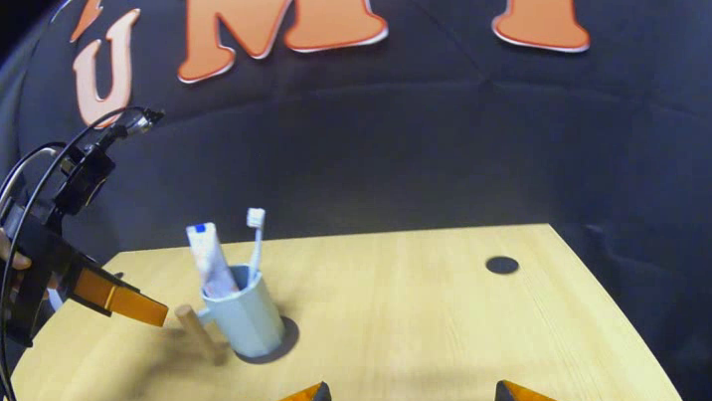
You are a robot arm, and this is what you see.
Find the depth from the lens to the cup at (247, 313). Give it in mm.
325 mm

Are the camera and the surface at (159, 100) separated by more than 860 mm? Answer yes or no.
no

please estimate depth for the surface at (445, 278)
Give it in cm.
44.2 cm

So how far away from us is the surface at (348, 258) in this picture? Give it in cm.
55.6 cm

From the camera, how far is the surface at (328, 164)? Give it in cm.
55.2 cm

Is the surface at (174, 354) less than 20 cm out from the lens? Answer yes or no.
no

